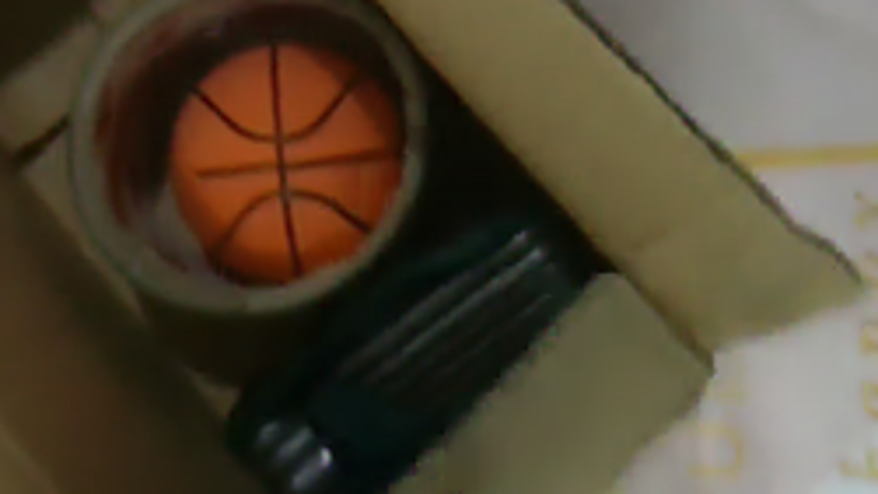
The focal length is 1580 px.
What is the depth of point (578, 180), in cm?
28.3
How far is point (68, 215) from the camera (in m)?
0.421
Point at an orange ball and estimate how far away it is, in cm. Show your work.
Location: (285, 166)
Endpoints: (285, 43), (285, 282)
Size in the image = 282 - 43 = 239 px
Actual size: about 5.7 cm
Depth = focal length * actual size / size in the image = 1580 * 5.7 / 239 = 37.7 cm
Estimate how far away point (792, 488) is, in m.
0.425
